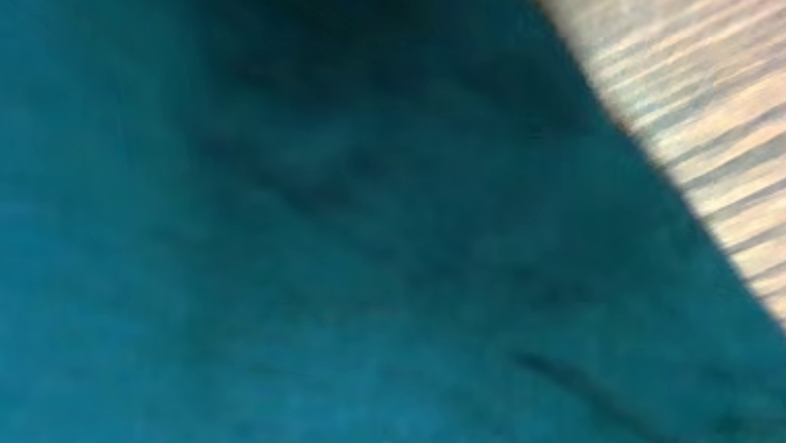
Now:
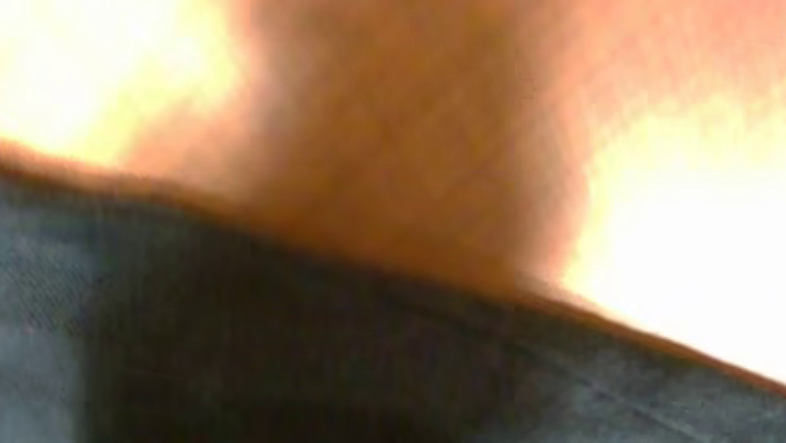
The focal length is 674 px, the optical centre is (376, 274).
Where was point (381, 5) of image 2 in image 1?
out of view
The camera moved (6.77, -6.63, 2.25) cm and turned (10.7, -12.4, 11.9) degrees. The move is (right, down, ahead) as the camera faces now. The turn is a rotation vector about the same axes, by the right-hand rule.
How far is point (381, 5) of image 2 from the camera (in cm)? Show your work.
Match in image 1: out of view, so can't triangulate
Estimated depth ≈ 6.5 cm
